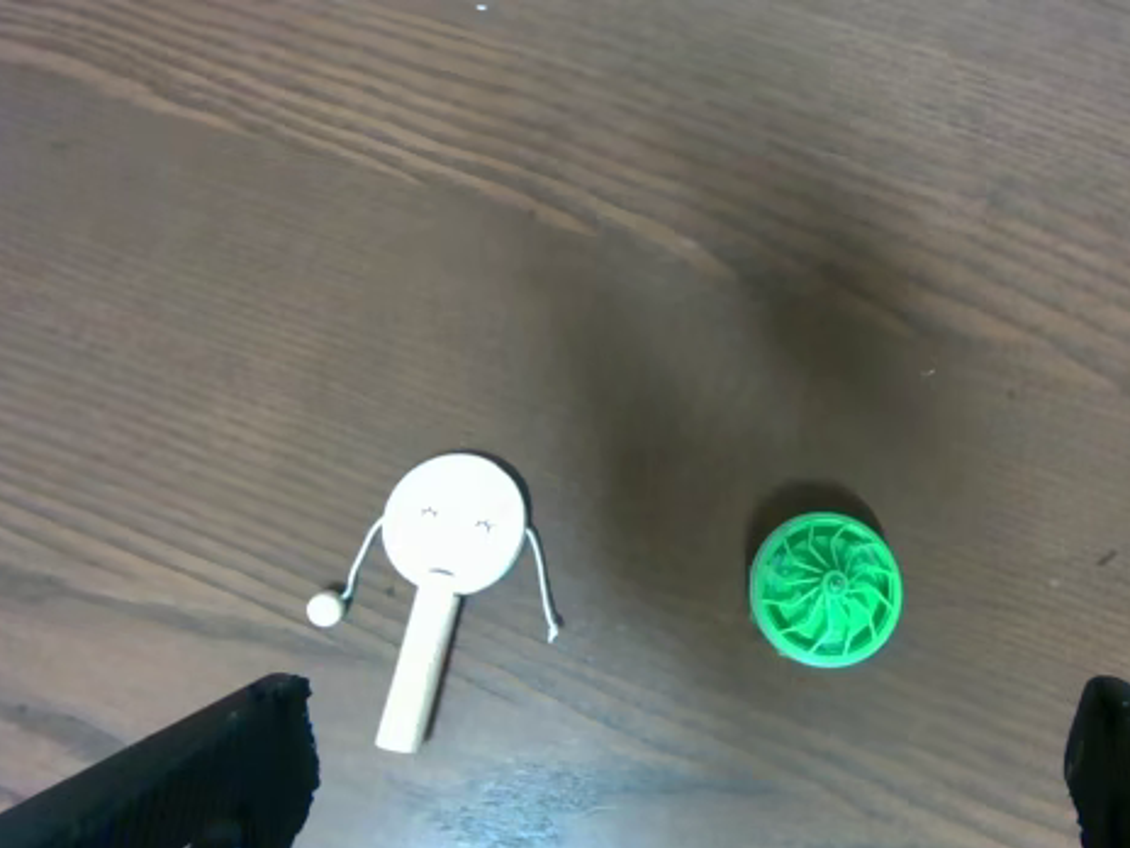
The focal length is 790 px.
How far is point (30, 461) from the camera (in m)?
0.29
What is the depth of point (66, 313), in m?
0.31
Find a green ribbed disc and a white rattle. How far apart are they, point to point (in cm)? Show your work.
Green ribbed disc: at (824, 568), depth ≈ 26.6 cm
White rattle: at (456, 527), depth ≈ 28.2 cm
Offset in the image plane ≈ 12.9 cm
Depth offset = 28.2 - 26.6 = 1.6 cm
Straight-line distance = √(offset in the image plane² + depth offset²) = √(12.9² + 1.6²) = 13.0 cm
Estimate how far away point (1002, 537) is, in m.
0.30
